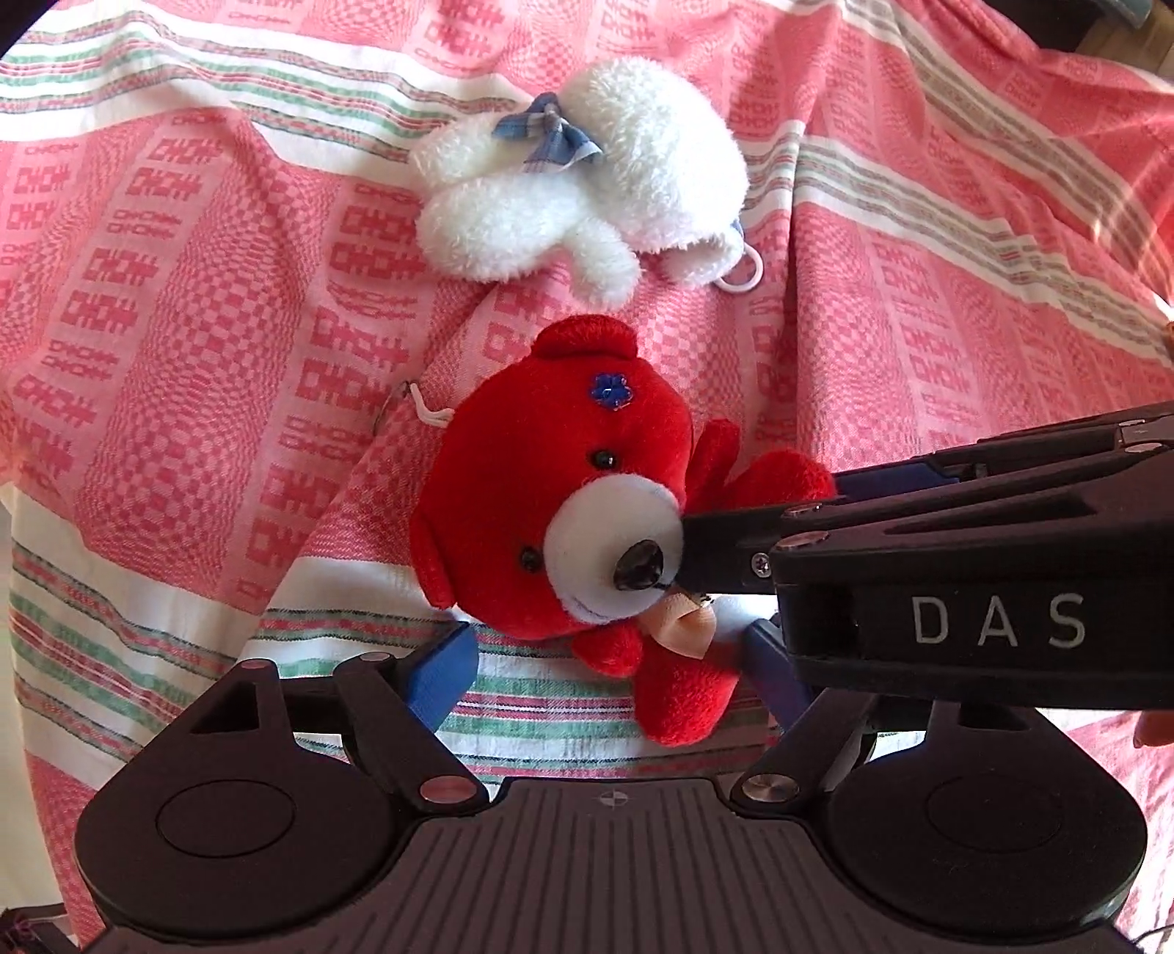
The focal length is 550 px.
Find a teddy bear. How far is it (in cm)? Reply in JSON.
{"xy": [580, 514], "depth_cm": 11.9}
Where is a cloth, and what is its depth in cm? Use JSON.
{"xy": [221, 331], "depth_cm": 14.1}
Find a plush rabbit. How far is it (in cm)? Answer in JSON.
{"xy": [588, 184], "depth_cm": 15.7}
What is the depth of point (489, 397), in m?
0.13
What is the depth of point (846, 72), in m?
0.28
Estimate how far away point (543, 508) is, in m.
0.12
